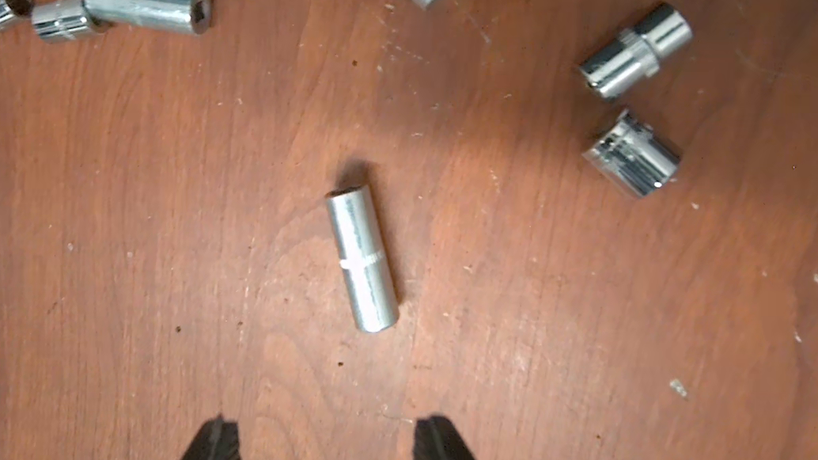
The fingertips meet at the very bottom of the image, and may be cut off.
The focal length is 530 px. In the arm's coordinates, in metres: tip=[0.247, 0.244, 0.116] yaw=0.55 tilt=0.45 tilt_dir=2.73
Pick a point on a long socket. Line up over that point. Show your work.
Long socket: pixel (361, 261)
Spot straight below the gripper: (418, 272)
Offset right in the picture ≈ -0.018 m
Offset up in the picture ≈ 0.007 m
Picture right, in the arm's axes = (cos(yaw), sin(yaw)) = (cos(0.55), sin(0.55)) = (0.853, 0.523)
Picture up, in the arm's axes = (-sin(yaw), cos(yaw)) = (-0.523, 0.853)
Move = offset right × picture right + offset up × picture up = -0.018 × (0.853, 0.523) + 0.007 × (-0.523, 0.853) = (-0.019, -0.003) m
Target = tip + move = (0.247, 0.244) + (-0.019, -0.003) = (0.228, 0.241) m
Distance to move = √((-0.019)² + (-0.003)²) = 0.019 m
Lined up before the move (within 0.02 m)? 0.019 < 0.02, so yes
